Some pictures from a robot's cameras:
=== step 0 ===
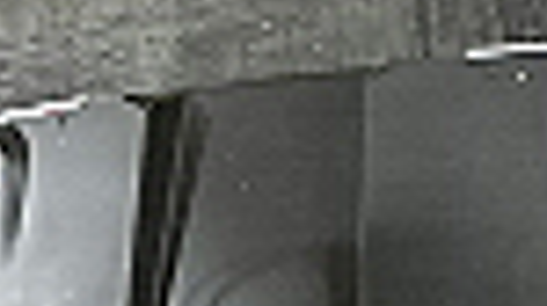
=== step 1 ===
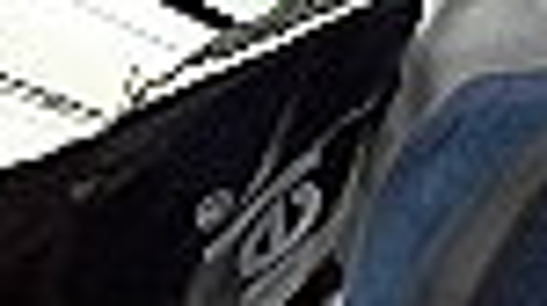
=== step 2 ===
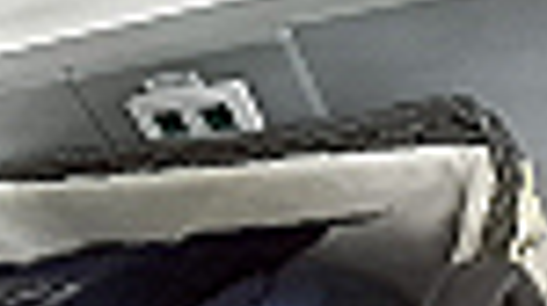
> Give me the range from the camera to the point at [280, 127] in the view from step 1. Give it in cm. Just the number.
25.7
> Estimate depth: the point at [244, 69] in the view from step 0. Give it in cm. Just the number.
80.6
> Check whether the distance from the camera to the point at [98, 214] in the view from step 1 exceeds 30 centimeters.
No
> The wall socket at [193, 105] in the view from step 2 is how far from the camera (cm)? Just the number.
29.9
